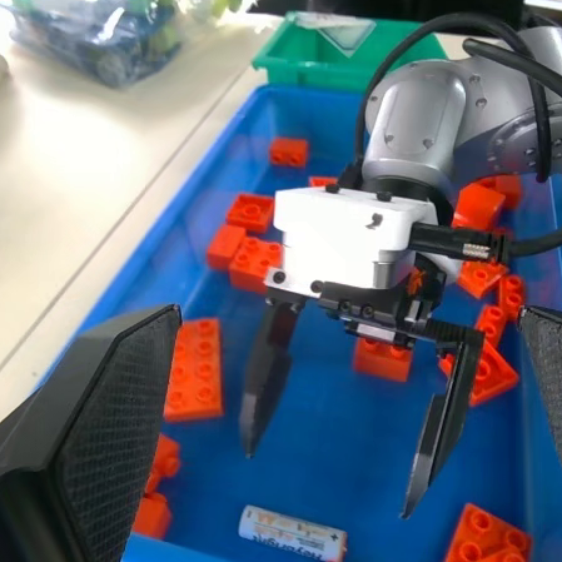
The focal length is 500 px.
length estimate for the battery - 4.9 centimetres
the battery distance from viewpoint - 22.0 centimetres
